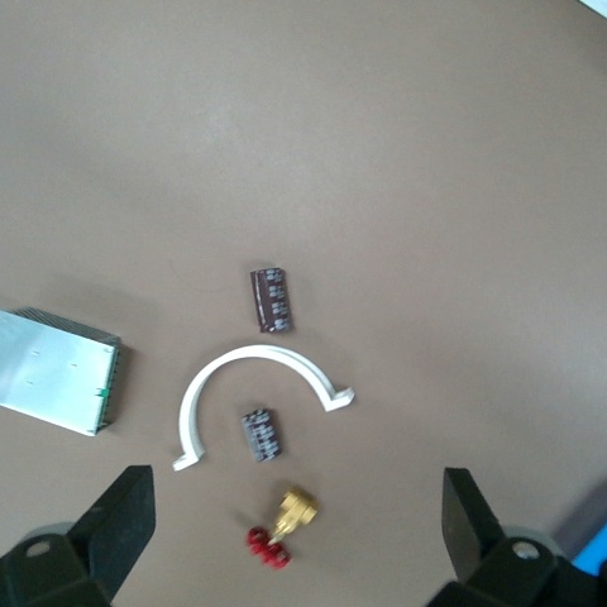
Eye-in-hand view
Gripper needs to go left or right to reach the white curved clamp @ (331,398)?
The white curved clamp @ (331,398)? right.
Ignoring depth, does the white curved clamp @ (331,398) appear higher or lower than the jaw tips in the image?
In the image, the white curved clamp @ (331,398) appears higher than the jaw tips.
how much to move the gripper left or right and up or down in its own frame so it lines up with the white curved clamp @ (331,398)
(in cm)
Move the gripper 1.3 cm right and 5.4 cm down.
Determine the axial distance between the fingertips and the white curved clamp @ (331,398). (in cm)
That'd be 31.6 cm.
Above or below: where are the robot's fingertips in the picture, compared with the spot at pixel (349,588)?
In the picture, the robot's fingertips are above the spot at pixel (349,588).
